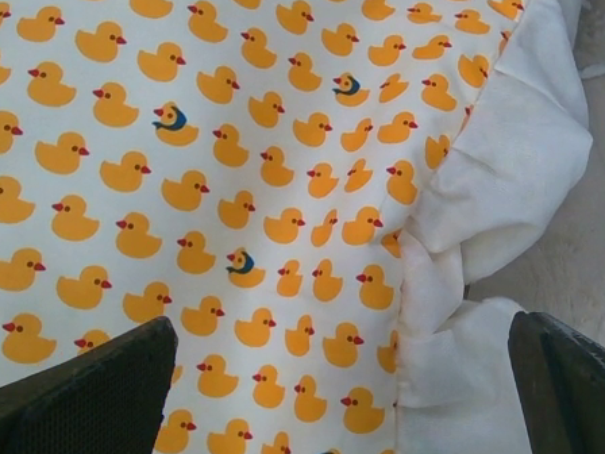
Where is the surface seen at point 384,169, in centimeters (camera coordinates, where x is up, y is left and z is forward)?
(2.2, -3.1, 21.8)

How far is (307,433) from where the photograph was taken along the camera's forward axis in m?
0.206

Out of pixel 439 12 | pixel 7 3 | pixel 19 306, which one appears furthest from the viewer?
pixel 439 12

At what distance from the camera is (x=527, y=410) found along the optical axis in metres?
0.132

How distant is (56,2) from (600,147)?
310 mm

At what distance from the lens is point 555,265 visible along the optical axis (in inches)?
13.24

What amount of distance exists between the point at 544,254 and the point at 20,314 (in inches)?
10.85

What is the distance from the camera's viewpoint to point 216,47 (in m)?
0.229

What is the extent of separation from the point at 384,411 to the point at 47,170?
0.472ft

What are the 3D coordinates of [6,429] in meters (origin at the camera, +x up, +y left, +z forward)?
(-0.027, 0.039, 0.083)

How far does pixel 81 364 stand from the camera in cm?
11.0

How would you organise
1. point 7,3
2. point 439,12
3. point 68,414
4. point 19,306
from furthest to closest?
point 439,12 > point 7,3 > point 19,306 > point 68,414

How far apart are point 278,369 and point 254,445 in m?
0.029

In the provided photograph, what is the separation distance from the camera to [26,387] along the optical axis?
0.331 ft

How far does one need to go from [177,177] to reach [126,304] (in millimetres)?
49

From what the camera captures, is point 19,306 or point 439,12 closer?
point 19,306

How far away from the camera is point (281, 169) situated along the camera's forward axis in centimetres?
24.2

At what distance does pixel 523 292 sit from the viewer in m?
0.335

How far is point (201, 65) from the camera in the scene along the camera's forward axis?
0.226 m

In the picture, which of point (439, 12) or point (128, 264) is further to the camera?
point (439, 12)

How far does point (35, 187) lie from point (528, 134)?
0.180 meters

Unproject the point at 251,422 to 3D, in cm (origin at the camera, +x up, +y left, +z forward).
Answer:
(-7.4, 1.8, 22.4)
